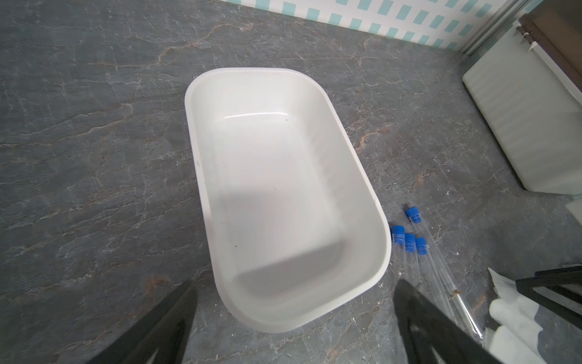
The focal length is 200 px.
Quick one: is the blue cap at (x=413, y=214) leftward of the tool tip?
No
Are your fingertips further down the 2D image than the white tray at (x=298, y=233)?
Yes
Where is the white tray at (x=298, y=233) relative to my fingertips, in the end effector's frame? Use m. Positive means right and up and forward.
(0.005, -0.072, 0.120)
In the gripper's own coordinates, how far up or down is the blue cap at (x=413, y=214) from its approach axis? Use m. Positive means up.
-0.086
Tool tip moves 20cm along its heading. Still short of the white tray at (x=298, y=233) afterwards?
No
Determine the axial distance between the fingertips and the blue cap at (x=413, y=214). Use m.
0.172
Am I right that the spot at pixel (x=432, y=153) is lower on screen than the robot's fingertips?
No
